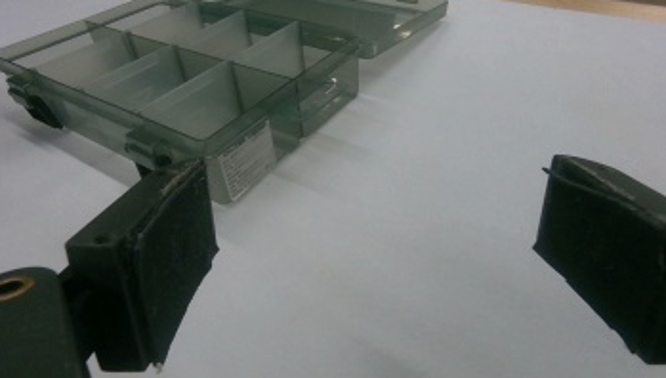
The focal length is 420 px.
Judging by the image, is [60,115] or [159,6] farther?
[159,6]

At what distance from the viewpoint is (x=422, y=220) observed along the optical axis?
0.19 m

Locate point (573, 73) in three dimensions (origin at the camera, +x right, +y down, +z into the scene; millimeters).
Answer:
(166, -80, 279)

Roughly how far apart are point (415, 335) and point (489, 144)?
0.12 meters

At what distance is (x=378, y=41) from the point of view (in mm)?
285

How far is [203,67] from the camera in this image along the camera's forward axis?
250 mm

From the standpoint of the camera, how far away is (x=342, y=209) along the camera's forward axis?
0.667 feet

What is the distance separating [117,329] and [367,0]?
392 millimetres

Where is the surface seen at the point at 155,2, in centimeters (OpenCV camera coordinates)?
(-14.1, -14.8, 33.3)

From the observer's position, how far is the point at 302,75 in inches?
8.57

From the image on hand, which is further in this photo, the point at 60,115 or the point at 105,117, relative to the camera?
the point at 60,115

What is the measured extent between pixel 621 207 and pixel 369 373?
0.10m

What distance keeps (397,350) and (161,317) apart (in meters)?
0.10

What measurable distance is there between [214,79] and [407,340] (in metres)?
0.17

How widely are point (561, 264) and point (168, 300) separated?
0.276 ft

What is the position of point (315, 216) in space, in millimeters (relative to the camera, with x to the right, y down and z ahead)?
(-8, 13, 201)

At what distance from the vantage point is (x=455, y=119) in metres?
0.25

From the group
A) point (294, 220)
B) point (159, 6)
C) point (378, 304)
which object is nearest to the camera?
point (378, 304)

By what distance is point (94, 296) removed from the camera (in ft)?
0.22

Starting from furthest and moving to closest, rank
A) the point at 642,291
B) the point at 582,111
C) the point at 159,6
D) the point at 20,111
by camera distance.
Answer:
the point at 159,6, the point at 20,111, the point at 582,111, the point at 642,291

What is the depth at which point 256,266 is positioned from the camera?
182 millimetres

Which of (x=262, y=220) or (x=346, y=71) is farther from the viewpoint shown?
(x=346, y=71)

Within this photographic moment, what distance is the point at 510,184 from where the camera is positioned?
8.12 inches
